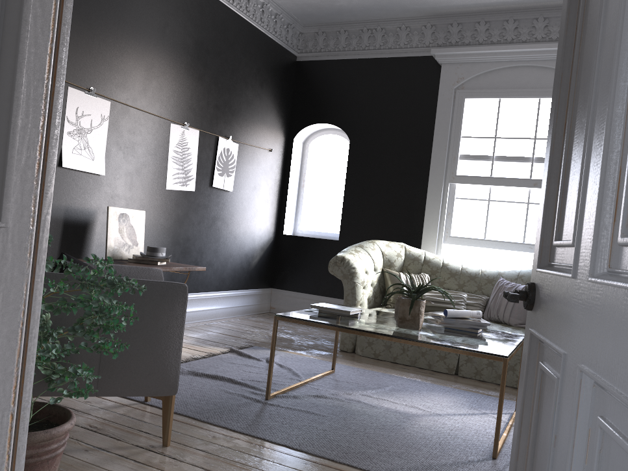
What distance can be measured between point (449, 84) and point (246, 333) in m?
3.74

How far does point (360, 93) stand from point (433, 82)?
95 cm

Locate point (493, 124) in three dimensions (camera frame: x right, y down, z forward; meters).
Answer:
(2.07, -1.28, 6.68)

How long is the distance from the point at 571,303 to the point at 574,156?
400 mm

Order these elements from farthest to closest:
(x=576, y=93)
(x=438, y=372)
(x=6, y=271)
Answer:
(x=438, y=372) > (x=576, y=93) > (x=6, y=271)

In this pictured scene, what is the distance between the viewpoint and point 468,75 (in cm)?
678

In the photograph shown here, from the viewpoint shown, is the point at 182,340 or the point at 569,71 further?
the point at 182,340

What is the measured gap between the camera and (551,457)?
3.94ft

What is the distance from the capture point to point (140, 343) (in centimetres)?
265

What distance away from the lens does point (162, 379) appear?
270cm

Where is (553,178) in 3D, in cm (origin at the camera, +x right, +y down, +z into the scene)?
(64, -15, 155)

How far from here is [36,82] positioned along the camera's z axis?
100 centimetres

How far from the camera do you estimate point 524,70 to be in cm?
656

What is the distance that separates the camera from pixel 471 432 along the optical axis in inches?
138

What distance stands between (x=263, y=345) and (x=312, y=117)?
350cm

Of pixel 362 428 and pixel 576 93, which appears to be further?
pixel 362 428

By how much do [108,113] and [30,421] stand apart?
344cm

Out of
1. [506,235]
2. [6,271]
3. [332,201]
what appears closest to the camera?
[6,271]

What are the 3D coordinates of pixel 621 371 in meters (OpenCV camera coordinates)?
(0.47, 0.21, 0.88)

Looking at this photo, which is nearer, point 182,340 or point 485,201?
point 182,340

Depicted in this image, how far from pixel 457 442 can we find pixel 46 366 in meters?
2.24

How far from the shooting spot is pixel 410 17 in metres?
7.13

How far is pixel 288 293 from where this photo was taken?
7.78m
